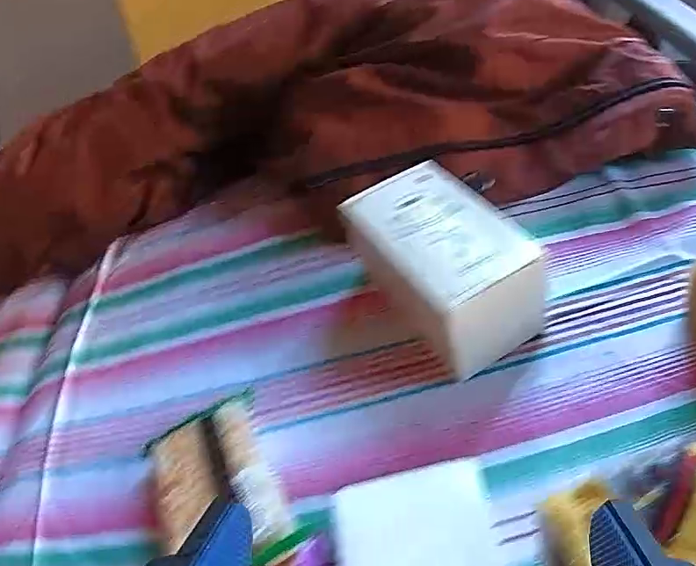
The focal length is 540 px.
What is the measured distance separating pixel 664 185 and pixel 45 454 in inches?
15.88

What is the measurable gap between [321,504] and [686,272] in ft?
0.704

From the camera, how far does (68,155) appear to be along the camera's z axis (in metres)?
0.333

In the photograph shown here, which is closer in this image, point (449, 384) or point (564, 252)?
point (449, 384)

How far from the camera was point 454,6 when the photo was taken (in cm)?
31.0

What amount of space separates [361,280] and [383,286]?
0.074 feet

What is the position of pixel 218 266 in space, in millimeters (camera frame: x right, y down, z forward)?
(-83, -12, 340)

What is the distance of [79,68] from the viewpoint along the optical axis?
84.1 cm

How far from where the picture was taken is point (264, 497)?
7.18 inches

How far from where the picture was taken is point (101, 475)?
0.248 metres

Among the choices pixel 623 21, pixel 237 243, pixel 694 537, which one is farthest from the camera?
pixel 623 21

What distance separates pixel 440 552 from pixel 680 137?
0.279m

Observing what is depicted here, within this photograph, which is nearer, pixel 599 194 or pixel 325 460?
pixel 325 460

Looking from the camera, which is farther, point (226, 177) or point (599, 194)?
point (226, 177)

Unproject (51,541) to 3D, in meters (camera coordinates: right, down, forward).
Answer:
(-0.159, 0.124, 0.226)

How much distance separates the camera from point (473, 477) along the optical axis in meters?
0.184

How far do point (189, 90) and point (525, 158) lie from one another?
22.6 cm

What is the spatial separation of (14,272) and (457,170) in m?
0.340

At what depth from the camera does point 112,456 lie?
0.255 meters

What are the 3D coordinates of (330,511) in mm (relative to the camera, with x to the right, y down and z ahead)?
(-9, 92, 208)

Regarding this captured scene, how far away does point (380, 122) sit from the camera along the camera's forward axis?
319 millimetres

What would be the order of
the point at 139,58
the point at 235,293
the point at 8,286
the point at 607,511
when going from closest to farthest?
1. the point at 607,511
2. the point at 235,293
3. the point at 8,286
4. the point at 139,58

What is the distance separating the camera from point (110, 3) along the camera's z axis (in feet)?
2.550
